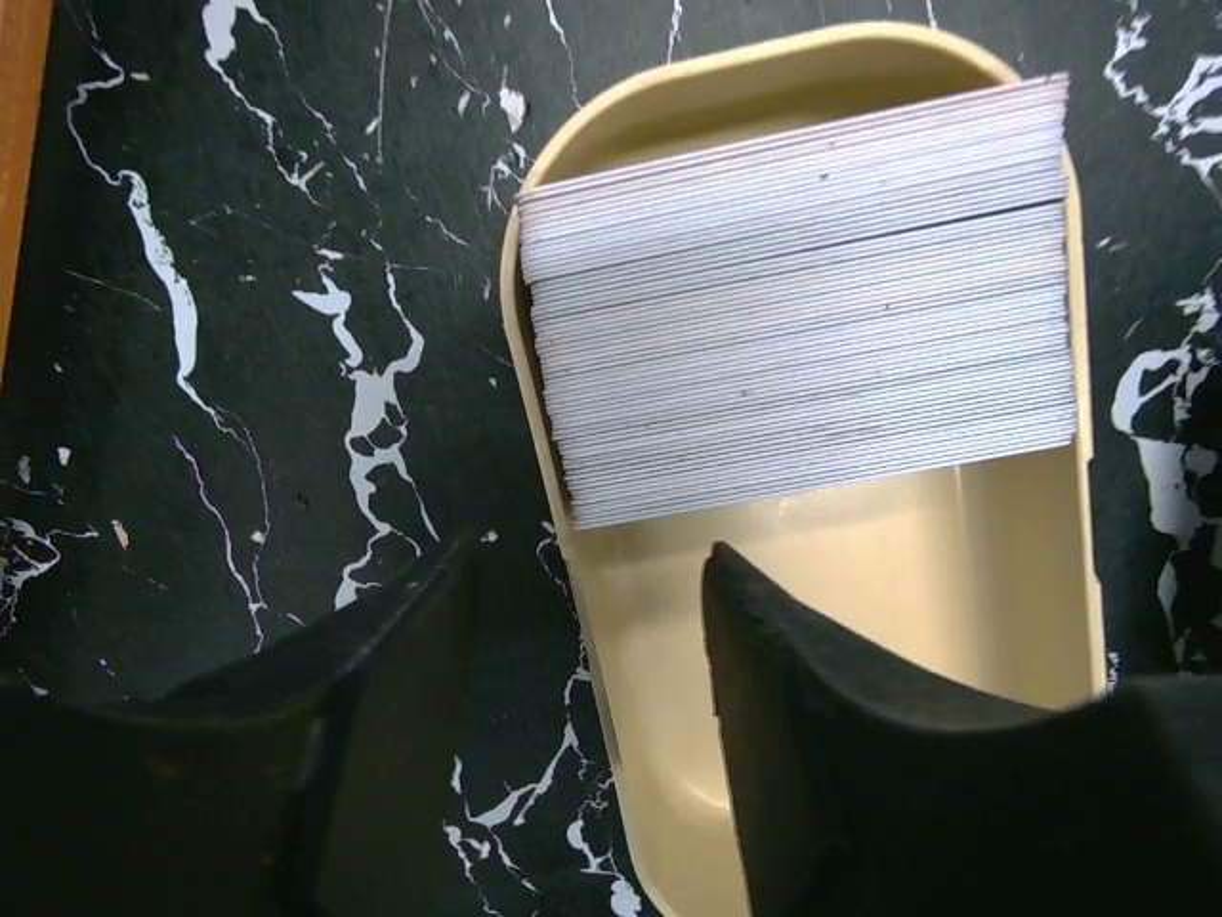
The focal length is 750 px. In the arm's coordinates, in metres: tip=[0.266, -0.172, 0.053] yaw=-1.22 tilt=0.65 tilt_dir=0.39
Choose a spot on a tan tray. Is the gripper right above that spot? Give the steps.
Tan tray: pixel (957, 568)
Going straight down, the gripper lands at: (587, 559)
Gap right in the picture ≈ 0.089 m
Gap up in the picture ≈ -0.013 m
Picture right, in the arm's axes = (cos(yaw), sin(yaw)) = (cos(-1.22), sin(-1.22)) = (0.344, -0.939)
Picture up, in the arm's axes = (-sin(yaw), cos(yaw)) = (0.939, 0.344)
Move = gap right × picture right + gap up × picture up = 0.089 × (0.344, -0.939) + (-0.013) × (0.939, 0.344) = (0.018, -0.088) m
Goal = tip + move = (0.266, -0.172) + (0.018, -0.088) = (0.284, -0.260) m
Length of the move = √(0.018² + (-0.088)²) = 0.090 m
Lined up (within 0.02 m)? 0.090 ≥ 0.02, so no
